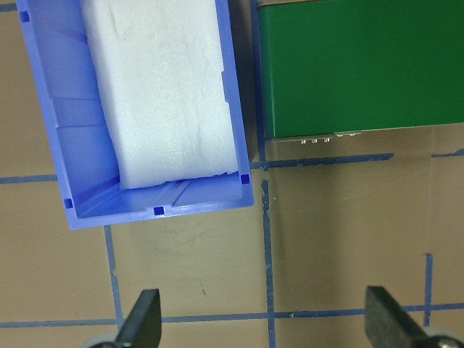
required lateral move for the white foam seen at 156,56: left
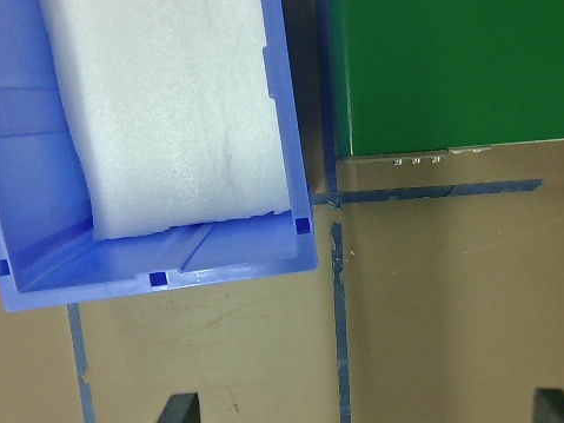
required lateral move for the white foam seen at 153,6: left
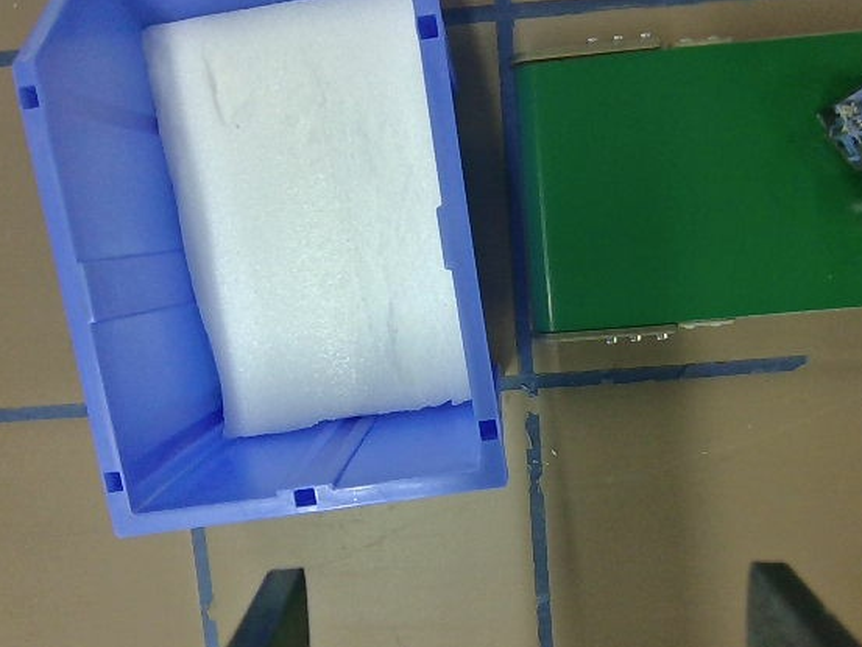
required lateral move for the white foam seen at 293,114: left
